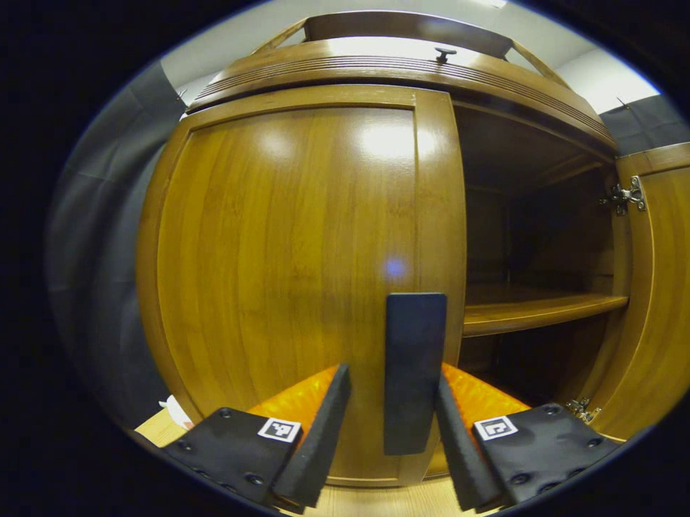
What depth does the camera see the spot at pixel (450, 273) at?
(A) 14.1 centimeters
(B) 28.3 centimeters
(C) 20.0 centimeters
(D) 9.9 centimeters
(A) 14.1 centimeters
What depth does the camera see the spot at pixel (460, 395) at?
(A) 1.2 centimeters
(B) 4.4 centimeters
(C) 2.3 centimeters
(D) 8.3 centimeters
(D) 8.3 centimeters
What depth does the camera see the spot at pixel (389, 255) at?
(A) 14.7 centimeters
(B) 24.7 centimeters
(A) 14.7 centimeters
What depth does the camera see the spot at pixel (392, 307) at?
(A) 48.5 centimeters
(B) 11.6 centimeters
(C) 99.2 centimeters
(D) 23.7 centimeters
(B) 11.6 centimeters
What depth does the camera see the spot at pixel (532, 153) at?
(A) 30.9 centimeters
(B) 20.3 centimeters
(B) 20.3 centimeters
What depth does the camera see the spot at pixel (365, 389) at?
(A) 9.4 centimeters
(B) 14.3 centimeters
(B) 14.3 centimeters
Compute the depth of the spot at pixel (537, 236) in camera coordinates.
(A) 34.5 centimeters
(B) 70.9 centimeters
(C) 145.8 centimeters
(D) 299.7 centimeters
(A) 34.5 centimeters
